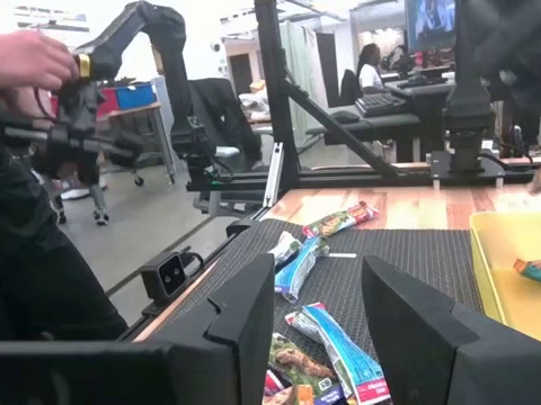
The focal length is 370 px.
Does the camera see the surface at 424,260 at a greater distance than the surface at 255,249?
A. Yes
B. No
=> B
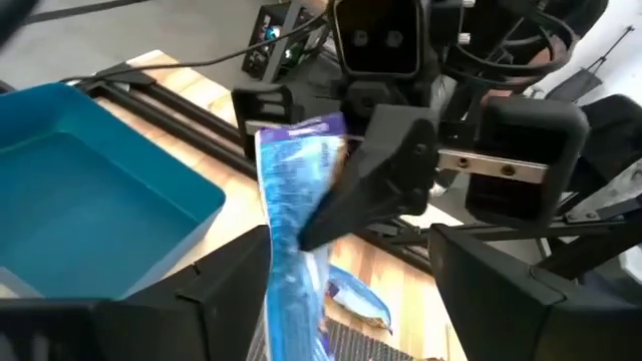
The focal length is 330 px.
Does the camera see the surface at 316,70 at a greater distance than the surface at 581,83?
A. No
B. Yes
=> A
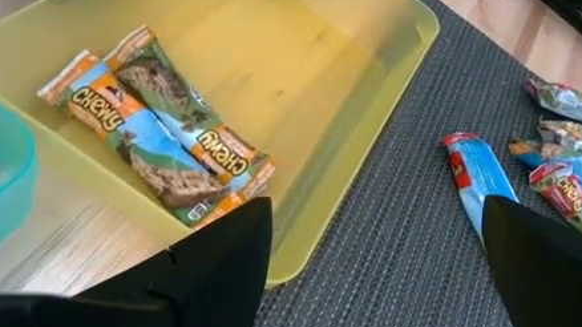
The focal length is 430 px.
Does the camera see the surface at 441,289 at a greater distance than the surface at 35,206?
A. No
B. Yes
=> B
